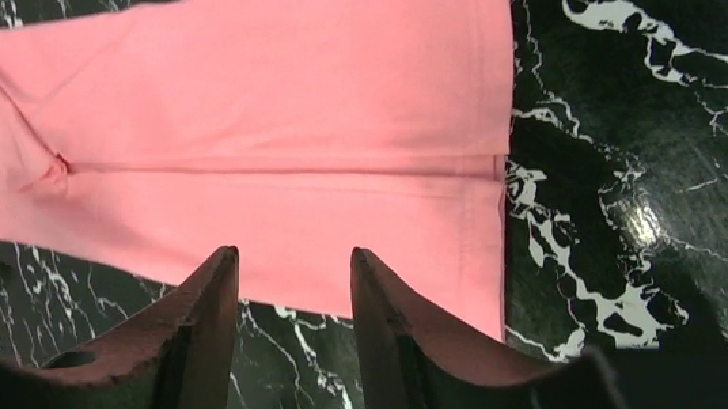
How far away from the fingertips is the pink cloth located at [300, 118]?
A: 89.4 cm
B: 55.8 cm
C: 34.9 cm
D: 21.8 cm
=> D
